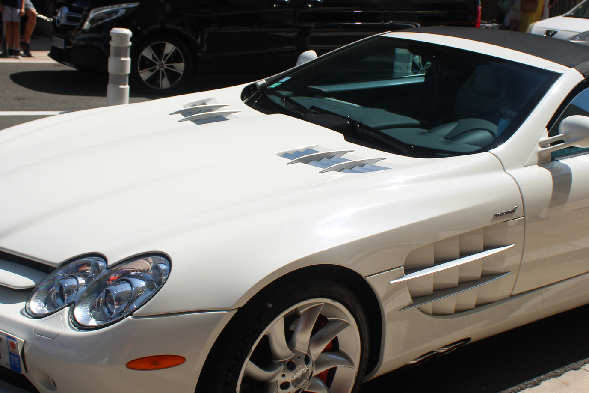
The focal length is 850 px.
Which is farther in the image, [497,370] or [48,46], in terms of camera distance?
[48,46]

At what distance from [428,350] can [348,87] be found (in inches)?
57.9

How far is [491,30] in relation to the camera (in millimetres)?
4486

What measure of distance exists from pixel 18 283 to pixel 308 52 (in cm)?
249

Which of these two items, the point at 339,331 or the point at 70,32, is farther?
the point at 70,32

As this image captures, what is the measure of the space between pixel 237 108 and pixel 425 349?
5.10 ft

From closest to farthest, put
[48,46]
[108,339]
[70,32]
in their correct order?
[108,339] < [70,32] < [48,46]

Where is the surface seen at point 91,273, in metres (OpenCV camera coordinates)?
(-0.62, 0.24, 2.60)

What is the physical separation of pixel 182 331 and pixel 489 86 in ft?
6.61

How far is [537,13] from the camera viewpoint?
19.0 meters

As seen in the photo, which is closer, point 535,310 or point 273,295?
point 273,295

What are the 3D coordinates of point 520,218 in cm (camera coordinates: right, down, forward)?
(91, 9, 340)

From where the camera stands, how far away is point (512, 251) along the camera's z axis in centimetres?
341

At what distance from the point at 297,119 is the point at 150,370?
65.6 inches

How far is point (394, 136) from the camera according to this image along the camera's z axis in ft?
11.9

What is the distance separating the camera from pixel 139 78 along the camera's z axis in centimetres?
994

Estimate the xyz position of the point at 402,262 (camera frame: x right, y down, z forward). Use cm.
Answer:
(38, 23, 302)

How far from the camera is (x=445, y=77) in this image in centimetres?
396

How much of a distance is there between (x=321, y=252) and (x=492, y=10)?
68.5 ft

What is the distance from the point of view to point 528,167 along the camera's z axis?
11.5ft

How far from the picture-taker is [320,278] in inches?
109

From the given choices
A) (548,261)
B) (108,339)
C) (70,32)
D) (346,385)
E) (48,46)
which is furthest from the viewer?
(48,46)

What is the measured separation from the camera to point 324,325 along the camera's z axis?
9.47ft
